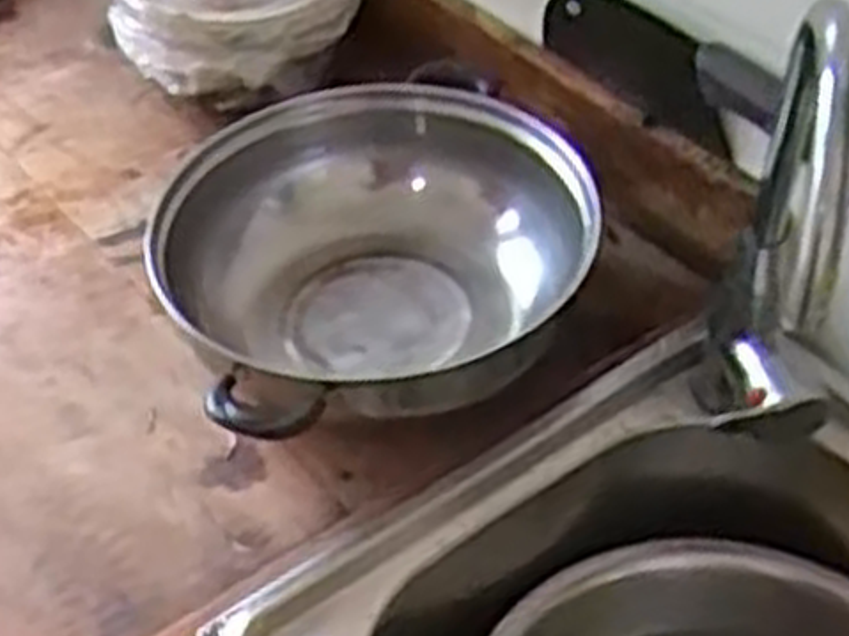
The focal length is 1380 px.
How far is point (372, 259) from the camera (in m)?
0.774
